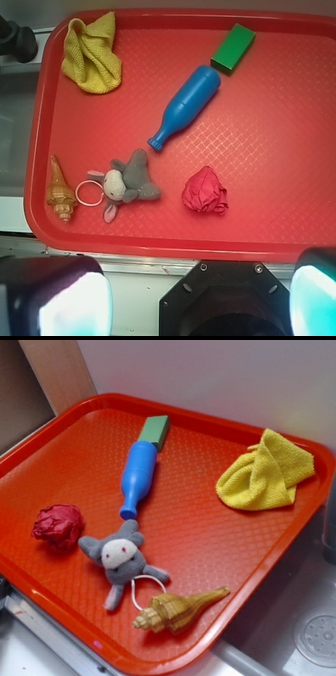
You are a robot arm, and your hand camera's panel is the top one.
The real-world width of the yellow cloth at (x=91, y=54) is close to 5.9cm.
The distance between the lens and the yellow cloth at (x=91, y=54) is 28.3cm.
